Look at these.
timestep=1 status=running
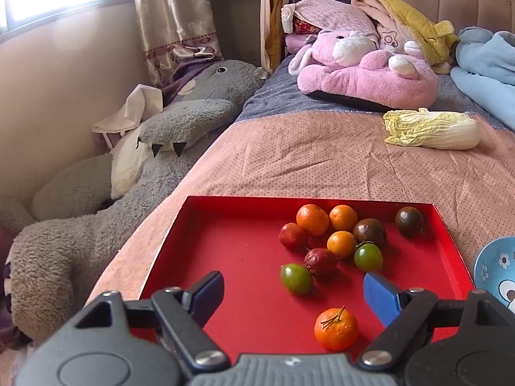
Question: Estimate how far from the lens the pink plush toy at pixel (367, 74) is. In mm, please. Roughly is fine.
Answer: 597 mm.

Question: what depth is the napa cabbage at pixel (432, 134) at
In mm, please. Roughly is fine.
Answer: 497 mm.

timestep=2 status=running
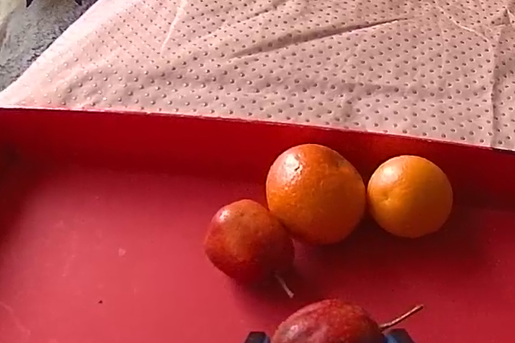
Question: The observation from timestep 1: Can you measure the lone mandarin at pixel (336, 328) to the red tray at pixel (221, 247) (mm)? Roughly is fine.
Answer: 171 mm.

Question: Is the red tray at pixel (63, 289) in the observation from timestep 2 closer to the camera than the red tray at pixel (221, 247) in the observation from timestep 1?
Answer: Yes.

